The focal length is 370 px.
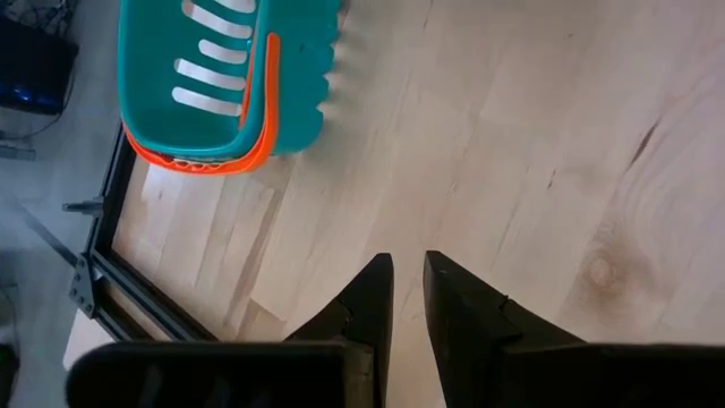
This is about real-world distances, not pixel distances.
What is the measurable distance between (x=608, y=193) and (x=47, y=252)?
3.108 meters

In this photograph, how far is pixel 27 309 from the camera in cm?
245.6

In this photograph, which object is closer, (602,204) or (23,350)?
(602,204)

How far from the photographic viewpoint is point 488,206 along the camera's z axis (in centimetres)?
25.1

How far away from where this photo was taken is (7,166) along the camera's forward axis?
269.7 centimetres

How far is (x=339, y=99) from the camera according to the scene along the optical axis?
313 millimetres

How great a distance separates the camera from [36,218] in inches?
96.37

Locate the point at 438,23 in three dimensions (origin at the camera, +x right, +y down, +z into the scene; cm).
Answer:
(5.5, -13.8, 27.4)

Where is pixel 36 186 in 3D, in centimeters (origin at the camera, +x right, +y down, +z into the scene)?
(-224.1, -14.3, 247.0)

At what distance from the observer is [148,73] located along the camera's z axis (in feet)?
0.978

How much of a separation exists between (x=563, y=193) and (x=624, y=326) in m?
0.085

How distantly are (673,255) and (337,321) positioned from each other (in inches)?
8.85

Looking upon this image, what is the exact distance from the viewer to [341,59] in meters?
0.313

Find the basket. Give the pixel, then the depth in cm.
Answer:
[227,78], 35.5 cm

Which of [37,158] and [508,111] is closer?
[508,111]

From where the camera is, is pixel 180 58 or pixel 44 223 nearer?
pixel 180 58

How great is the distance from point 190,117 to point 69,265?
2.552 meters

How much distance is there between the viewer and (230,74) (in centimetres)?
34.9
